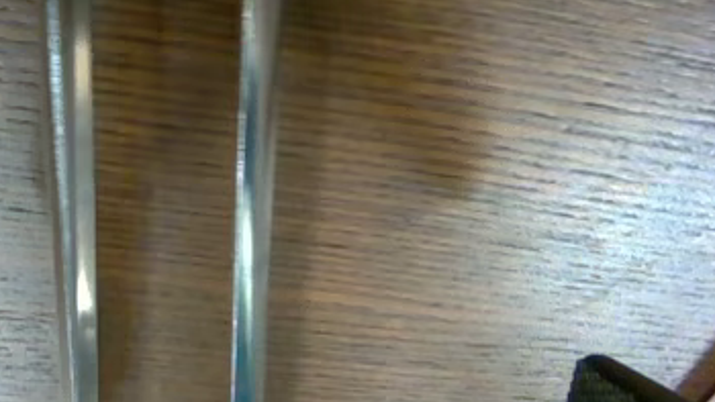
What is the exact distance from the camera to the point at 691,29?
9.6 cm

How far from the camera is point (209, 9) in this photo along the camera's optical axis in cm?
8.5

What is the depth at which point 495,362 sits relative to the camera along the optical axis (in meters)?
0.136

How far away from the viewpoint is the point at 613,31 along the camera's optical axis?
0.095m

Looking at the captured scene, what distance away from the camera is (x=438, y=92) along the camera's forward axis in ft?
0.319

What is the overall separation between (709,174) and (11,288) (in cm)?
11.8

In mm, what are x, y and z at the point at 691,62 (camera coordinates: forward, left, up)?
(99, -46, 20)

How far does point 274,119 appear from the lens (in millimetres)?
97

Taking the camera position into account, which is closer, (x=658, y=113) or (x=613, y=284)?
(x=658, y=113)

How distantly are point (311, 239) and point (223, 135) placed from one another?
0.081 feet

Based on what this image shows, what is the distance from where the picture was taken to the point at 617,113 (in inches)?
4.06

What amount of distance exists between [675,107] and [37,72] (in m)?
0.092

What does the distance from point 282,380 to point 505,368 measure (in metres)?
0.044

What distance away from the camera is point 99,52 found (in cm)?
8.7

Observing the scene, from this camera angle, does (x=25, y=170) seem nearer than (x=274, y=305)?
Yes

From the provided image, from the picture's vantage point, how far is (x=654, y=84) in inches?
3.97

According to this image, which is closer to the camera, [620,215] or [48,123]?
[48,123]

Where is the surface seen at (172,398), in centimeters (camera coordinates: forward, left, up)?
(13.4, 3.8, -4.0)

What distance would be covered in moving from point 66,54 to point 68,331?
57 millimetres

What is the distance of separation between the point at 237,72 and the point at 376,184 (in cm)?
2.9

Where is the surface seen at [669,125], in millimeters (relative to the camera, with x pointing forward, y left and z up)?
(106, -46, 11)
